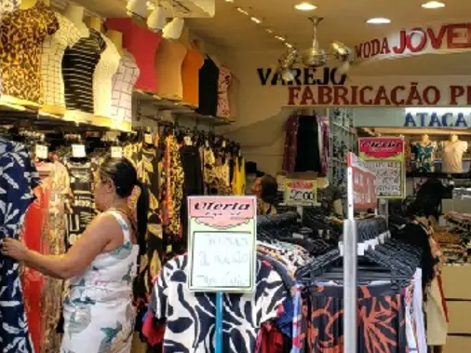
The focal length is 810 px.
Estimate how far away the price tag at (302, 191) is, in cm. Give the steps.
Opposite edges: (283, 192), (317, 192)
True size ≈ 17.8 cm
Size in the image = 317 − 283 = 34 px
Depth = focal length × true size ÷ size in the image = 810 × 17.8 ÷ 34 = 424.1 cm
